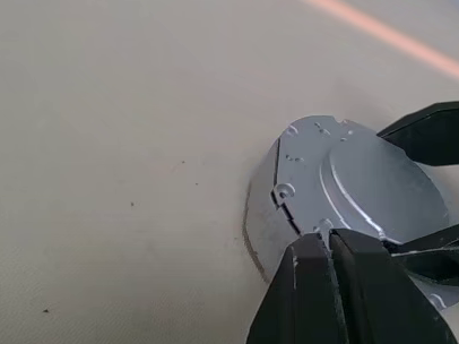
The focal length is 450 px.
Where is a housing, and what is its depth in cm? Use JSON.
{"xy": [351, 175], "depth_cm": 16.0}
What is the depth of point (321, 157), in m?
0.16
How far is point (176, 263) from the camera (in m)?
0.15
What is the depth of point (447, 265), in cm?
12.8
